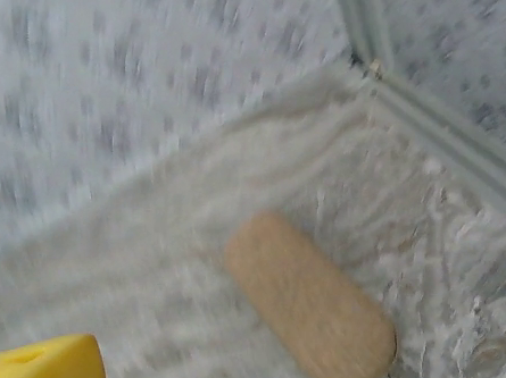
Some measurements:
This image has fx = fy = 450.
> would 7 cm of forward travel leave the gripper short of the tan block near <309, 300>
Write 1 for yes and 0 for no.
1
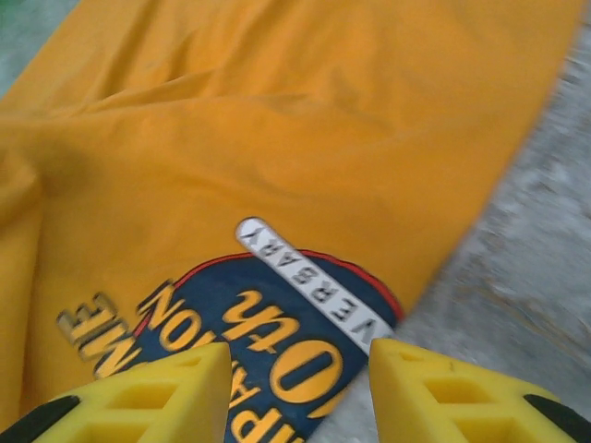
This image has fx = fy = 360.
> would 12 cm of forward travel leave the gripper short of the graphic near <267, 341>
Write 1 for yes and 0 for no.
0
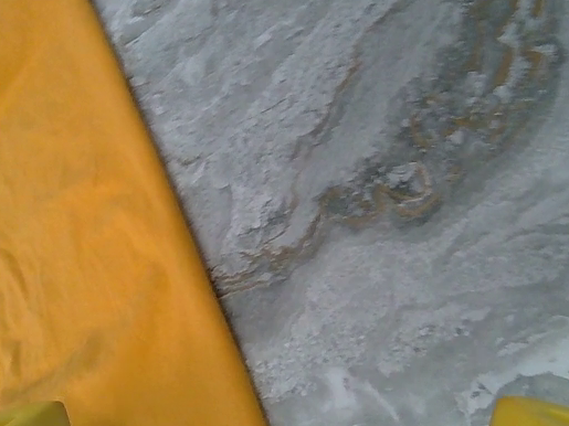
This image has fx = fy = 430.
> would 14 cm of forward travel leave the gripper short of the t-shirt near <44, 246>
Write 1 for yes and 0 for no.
1
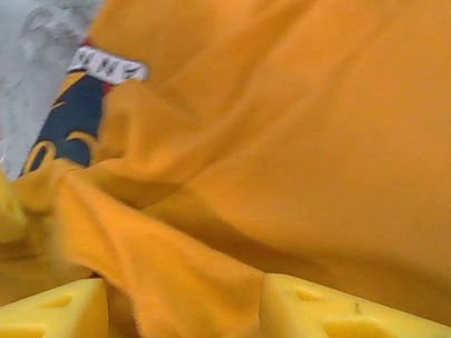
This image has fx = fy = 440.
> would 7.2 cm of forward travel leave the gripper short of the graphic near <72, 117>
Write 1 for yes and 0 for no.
1
